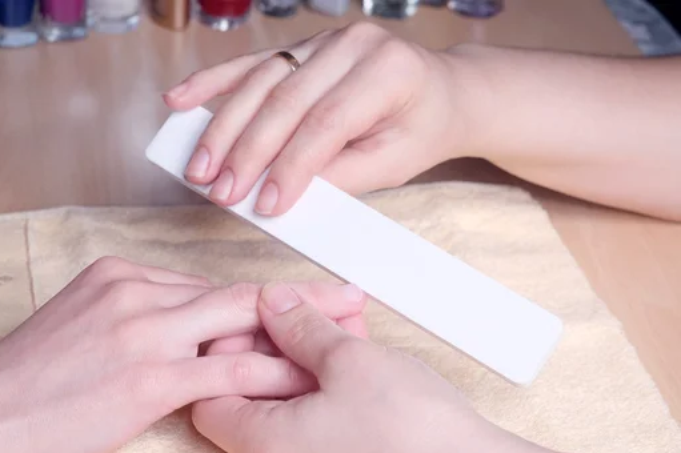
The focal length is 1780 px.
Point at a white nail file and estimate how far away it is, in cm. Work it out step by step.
Pixel: (389, 264)
Opposite edges: (157, 136), (549, 352)
Apparent span = √((549 − 157)² + (352 − 136)²) = 448 px
Actual span ≈ 17.0 cm
Depth = focal length × actual span / apparent span = 1780 × 17.0 / 448 = 67.5 cm
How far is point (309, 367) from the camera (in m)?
0.646
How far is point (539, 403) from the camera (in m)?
0.695
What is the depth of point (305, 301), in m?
0.673
